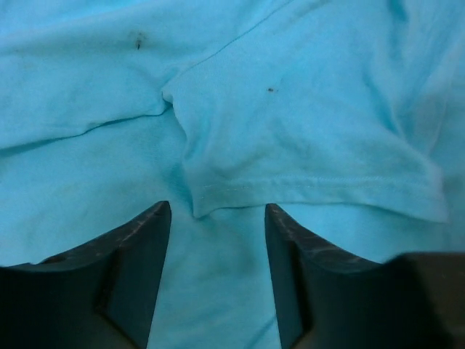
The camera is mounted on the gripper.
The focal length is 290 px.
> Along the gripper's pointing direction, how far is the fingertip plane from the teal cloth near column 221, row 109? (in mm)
The teal cloth near column 221, row 109 is 61 mm ahead.
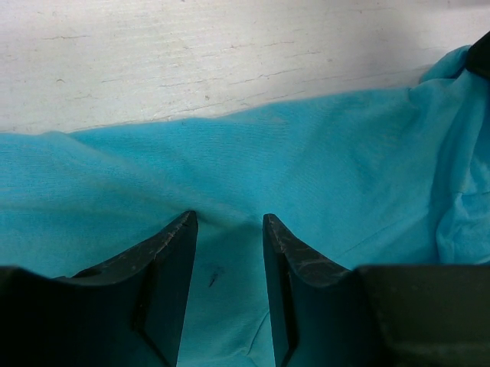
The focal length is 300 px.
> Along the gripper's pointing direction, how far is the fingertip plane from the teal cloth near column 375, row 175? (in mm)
The teal cloth near column 375, row 175 is 39 mm ahead.
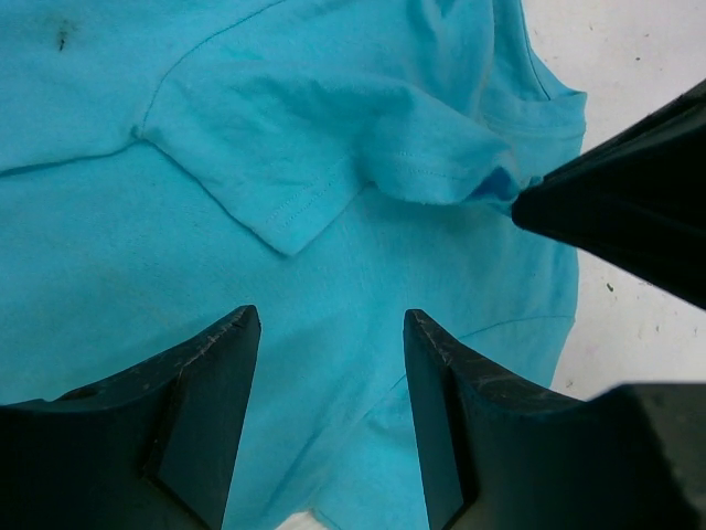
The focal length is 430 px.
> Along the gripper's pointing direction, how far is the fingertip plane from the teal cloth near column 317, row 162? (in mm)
The teal cloth near column 317, row 162 is 80 mm ahead.
